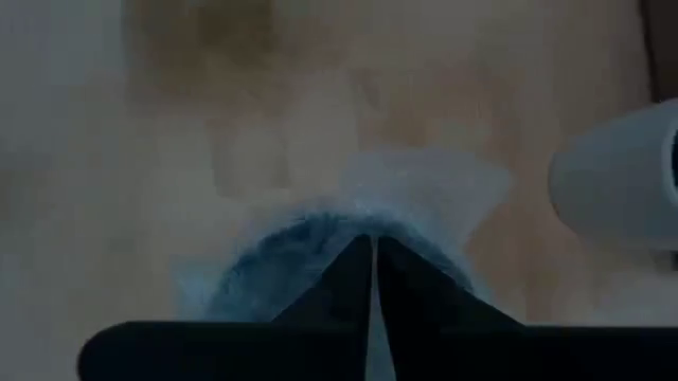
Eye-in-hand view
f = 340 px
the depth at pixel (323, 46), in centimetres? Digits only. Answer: 21.0
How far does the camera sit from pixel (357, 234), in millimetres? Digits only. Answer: 201
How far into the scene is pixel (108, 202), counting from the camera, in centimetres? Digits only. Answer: 19.1
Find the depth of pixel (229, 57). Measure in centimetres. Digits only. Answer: 20.4
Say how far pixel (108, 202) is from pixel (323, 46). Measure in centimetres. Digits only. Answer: 15.4
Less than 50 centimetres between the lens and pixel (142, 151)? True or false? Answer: True
